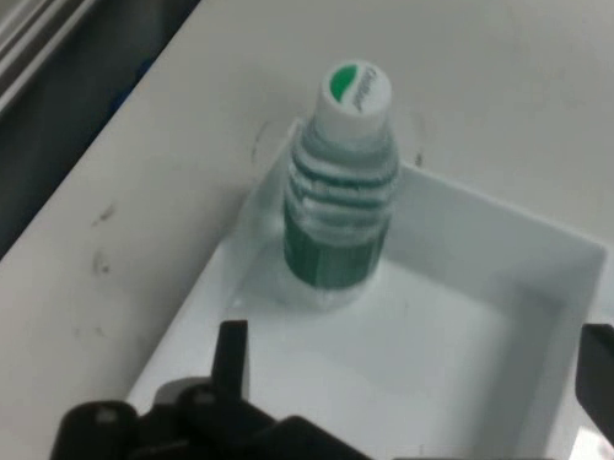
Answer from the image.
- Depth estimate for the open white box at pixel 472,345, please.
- 0.462m
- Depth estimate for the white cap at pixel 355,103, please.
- 0.342m
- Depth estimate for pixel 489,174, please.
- 0.522m
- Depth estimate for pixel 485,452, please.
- 0.433m
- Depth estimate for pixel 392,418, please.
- 0.440m
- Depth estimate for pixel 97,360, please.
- 0.450m
